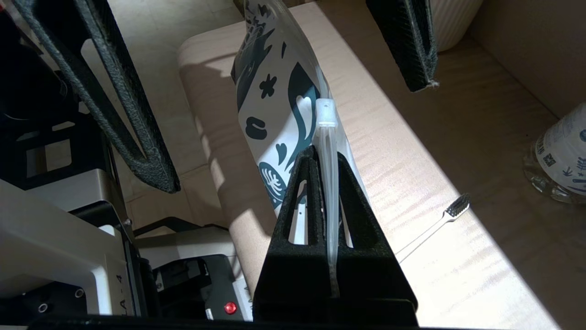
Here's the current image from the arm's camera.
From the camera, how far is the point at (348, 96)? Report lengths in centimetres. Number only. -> 33
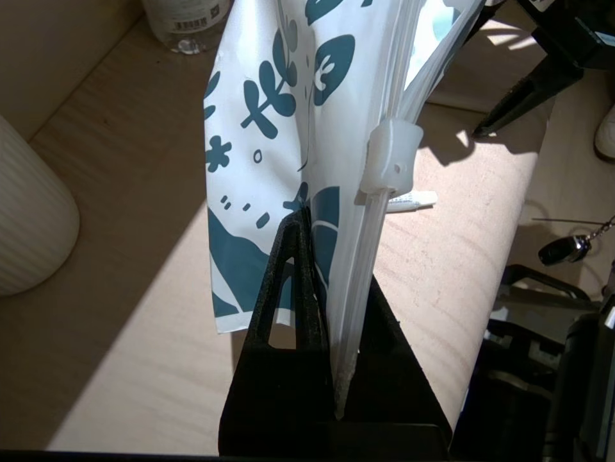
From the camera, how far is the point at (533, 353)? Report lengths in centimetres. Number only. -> 80
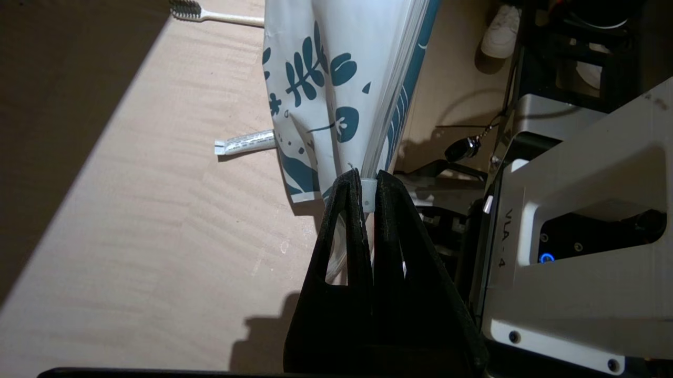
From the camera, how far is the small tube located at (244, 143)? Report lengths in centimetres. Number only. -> 24
